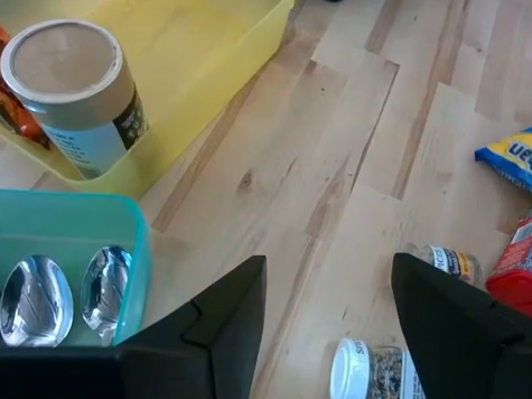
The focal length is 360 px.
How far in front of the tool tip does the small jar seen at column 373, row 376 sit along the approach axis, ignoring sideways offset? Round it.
Still 7 cm.
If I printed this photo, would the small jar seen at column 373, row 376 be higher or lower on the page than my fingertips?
In the photo, the small jar seen at column 373, row 376 appears lower than the fingertips.
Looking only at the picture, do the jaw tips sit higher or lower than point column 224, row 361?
The jaw tips are higher in the picture.
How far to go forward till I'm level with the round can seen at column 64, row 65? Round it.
Something like 10 cm.
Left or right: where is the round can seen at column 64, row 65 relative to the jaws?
Left, no doubt.
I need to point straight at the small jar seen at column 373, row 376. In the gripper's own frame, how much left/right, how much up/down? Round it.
The in-plane displacement from the gripper axis to the small jar seen at column 373, row 376 amounts to 3 cm to the right and 11 cm down.
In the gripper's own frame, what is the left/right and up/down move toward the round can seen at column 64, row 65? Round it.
To center the round can seen at column 64, row 65 on the tool axis, the gripper moves 13 cm to the left and 6 cm up.
